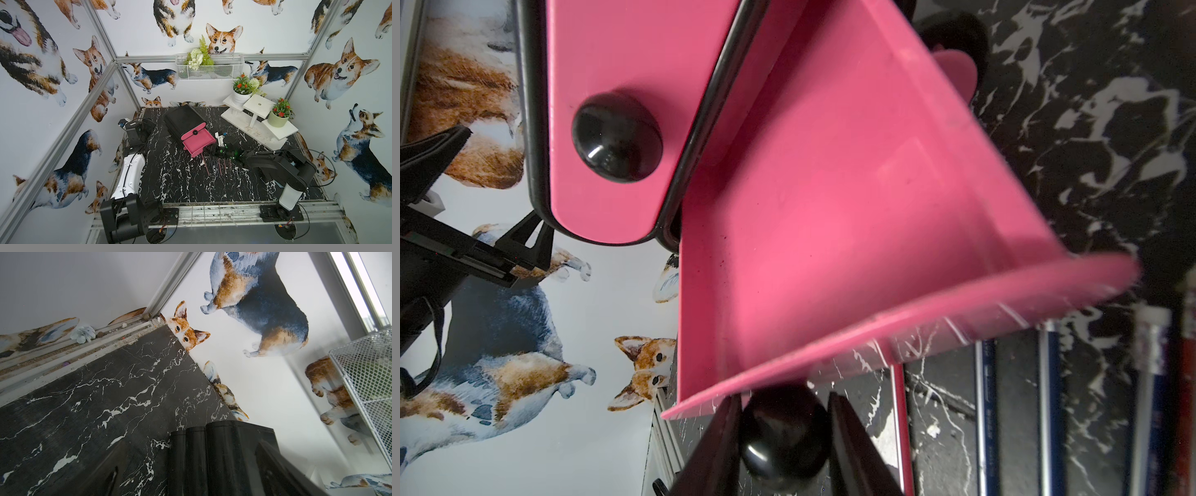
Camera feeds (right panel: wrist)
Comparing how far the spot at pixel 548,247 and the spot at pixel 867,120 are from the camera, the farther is the spot at pixel 548,247.
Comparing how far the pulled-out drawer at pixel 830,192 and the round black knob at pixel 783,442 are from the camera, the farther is the pulled-out drawer.
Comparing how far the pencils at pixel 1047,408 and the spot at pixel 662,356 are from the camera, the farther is the spot at pixel 662,356.
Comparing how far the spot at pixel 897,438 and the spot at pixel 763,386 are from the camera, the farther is the spot at pixel 897,438.
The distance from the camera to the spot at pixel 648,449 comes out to 23 inches.
